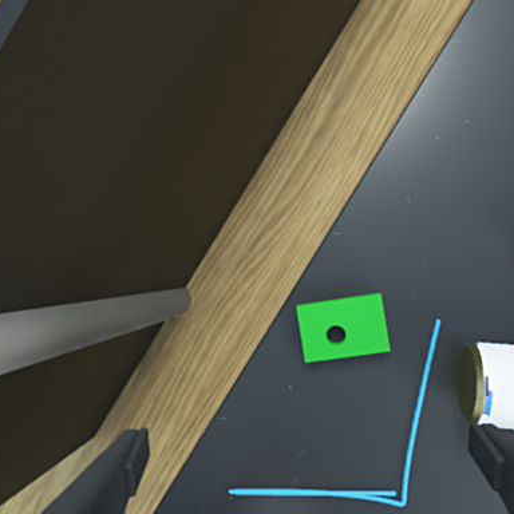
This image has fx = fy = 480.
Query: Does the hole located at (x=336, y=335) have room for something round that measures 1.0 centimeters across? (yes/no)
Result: yes
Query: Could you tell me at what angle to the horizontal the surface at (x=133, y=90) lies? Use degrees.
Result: 90
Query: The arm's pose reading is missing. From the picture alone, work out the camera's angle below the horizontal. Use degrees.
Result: 82
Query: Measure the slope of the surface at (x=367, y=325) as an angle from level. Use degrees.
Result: 0
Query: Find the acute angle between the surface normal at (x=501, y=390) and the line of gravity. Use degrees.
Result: 6
